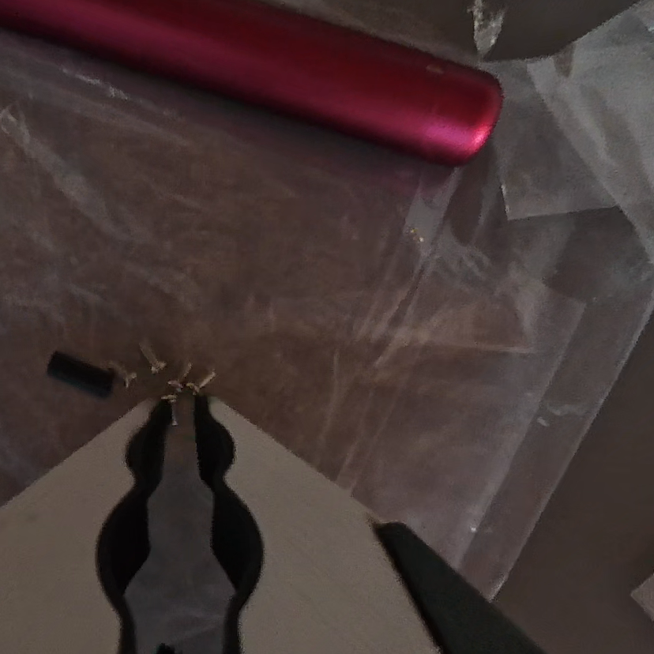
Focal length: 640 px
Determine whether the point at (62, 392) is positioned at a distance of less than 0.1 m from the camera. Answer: no
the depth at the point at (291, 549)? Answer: 8.7 cm
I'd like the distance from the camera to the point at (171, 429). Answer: 14.8 cm
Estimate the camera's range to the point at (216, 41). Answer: 15.6 cm
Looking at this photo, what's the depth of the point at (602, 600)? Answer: 16.6 cm
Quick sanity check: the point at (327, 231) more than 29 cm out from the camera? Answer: no
